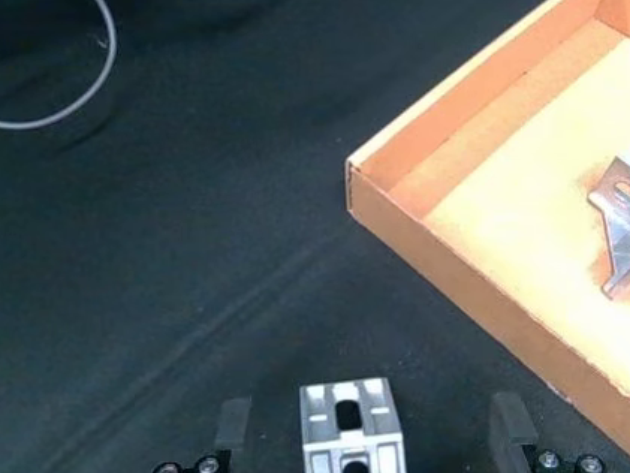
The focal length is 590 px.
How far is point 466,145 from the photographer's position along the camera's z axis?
0.948 feet

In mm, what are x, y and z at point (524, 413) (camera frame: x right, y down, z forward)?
(54, 45, 152)

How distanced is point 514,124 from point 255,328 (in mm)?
164

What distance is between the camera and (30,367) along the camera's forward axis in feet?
0.800

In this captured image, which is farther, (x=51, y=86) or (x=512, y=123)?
(x=51, y=86)

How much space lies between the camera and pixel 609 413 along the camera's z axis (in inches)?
8.17

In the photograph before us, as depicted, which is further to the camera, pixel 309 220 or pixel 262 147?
pixel 262 147

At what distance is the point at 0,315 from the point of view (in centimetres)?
25.5

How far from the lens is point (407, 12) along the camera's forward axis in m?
0.340

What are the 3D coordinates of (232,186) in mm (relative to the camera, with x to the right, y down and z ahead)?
(-39, -24, 284)

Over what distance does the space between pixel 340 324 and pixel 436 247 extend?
53mm

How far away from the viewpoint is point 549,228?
26.5cm

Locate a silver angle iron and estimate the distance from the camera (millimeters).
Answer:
[356, 461], 200 millimeters

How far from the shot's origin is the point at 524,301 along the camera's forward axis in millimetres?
248

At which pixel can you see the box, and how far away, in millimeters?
(479, 135), 292 millimeters

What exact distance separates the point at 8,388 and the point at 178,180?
11.5cm

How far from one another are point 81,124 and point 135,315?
11.3cm

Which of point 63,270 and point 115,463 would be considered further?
point 63,270

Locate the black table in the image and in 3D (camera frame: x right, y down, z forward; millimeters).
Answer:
(120,298), at (-84, 27, 257)

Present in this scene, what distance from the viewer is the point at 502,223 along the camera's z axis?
0.874 ft
